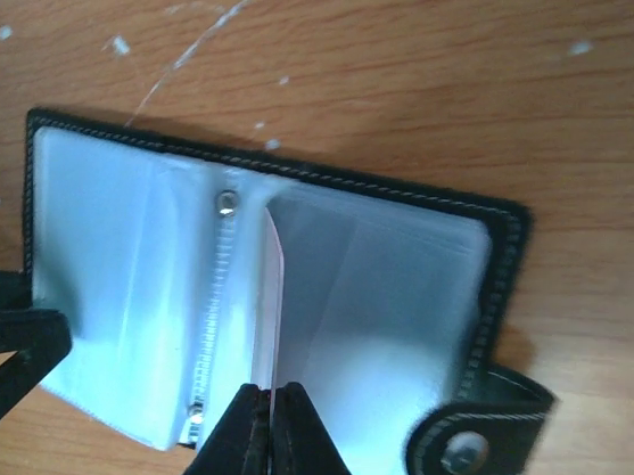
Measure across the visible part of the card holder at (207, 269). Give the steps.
True size ≈ 15.5 cm
Opposite edges: (30, 278), (520, 376)
Size in the image = √((520 - 30)² + (376 - 278)²) = 500 px
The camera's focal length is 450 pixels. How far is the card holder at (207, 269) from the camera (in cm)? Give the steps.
Distance = focal length · true size / size in the image = 450 · 15.5 / 500 = 13.9 cm
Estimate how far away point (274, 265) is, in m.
0.123
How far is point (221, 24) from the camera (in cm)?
12.2
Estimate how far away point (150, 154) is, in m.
0.129
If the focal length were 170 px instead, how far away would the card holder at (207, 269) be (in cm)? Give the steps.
Distance = focal length · true size / size in the image = 170 · 15.5 / 500 = 5.3 cm
